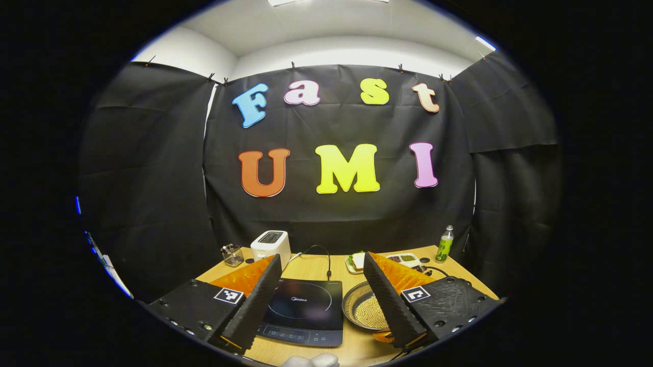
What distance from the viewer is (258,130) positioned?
0.850 m

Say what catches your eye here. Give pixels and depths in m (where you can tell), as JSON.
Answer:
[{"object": "cooktop", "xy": [306, 306], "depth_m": 0.338}, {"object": "pot", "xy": [354, 302]}]

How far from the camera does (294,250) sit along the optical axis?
833 mm

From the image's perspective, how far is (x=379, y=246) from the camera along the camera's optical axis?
814mm

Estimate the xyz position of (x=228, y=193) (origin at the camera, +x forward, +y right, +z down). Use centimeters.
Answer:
(84.1, -56.5, 5.4)

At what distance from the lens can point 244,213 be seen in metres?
0.844

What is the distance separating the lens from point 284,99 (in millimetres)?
847

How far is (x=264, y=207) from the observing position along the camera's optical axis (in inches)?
33.15

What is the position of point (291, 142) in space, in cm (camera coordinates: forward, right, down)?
(84.5, -18.0, -26.4)

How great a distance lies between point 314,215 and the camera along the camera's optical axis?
2.726ft

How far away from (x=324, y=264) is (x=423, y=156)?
824 mm

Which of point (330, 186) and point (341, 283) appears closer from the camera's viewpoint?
point (341, 283)

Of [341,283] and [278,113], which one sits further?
[278,113]

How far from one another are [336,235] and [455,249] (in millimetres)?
767

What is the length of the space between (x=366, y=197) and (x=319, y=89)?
2.564 ft

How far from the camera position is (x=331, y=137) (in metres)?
0.838

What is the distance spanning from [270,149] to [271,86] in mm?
514
